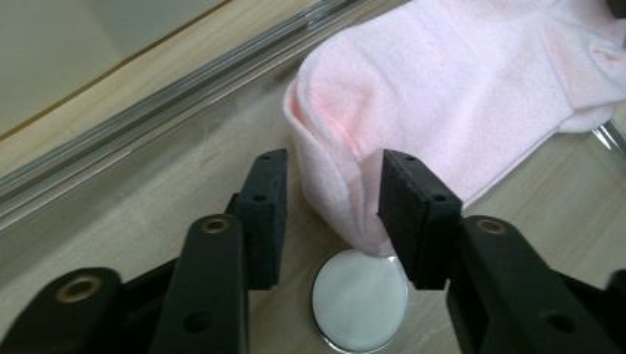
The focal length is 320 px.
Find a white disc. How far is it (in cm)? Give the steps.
Position in the image: (359, 288)
Endpoints: (314, 291), (404, 314)
Size in pixels = sqrt((404 - 314)^2 + (314 - 291)^2) = 93 px
Physical size: about 3.5 cm
Distance = focal length * physical size / size in pixels = 320 * 3.5 / 93 = 12.0 cm
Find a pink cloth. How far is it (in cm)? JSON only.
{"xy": [451, 83], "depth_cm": 12.2}
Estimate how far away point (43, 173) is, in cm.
10.9
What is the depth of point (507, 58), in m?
0.13
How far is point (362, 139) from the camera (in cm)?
10.4
